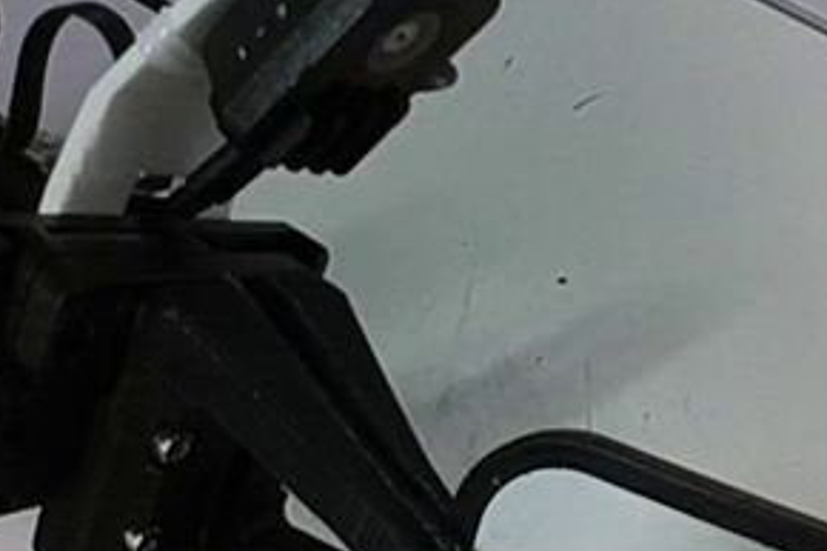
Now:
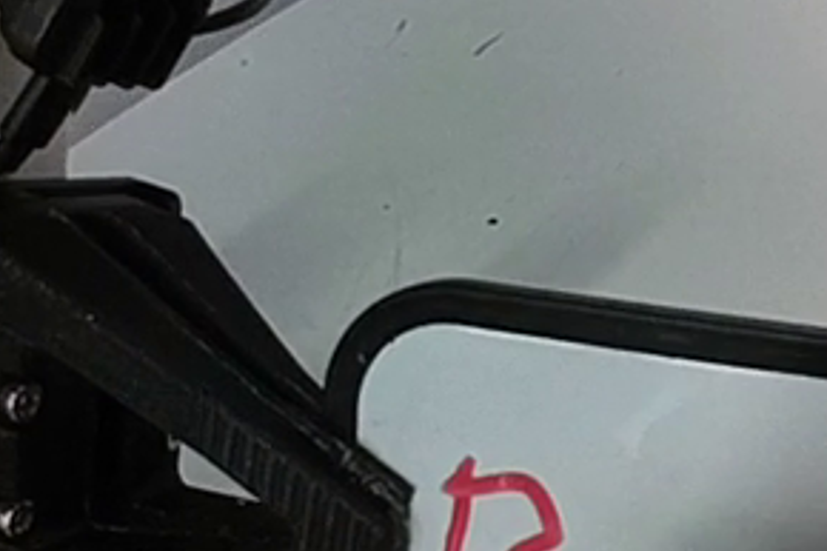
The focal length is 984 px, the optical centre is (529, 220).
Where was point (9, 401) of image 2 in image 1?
[163, 445]
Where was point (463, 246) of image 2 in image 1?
[531, 304]
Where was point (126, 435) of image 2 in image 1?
[250, 477]
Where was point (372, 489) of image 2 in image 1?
out of view
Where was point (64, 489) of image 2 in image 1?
[183, 519]
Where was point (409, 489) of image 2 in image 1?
out of view
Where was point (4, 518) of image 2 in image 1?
[133, 540]
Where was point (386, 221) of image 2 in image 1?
[462, 258]
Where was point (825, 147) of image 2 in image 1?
out of view
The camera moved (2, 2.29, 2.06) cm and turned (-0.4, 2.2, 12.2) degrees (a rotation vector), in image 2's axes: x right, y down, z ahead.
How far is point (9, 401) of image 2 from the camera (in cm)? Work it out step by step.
Match in image 1: (163, 445)
Lens distortion: too large to triangulate
Depth by eye ≈ 13.8 cm
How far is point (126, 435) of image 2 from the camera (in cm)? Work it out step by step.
Match in image 1: (250, 477)
Lens distortion: too large to triangulate
Depth by eye ≈ 16.1 cm
